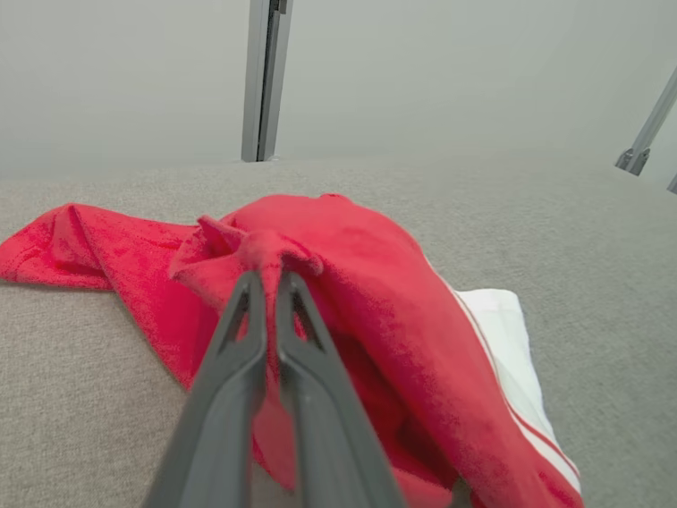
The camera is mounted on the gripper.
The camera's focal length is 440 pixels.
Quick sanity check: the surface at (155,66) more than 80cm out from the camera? no
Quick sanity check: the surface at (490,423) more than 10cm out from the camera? yes
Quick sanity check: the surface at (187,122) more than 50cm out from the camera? yes
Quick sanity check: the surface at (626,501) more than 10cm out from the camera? yes
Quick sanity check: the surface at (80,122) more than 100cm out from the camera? no
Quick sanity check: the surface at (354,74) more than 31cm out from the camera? yes
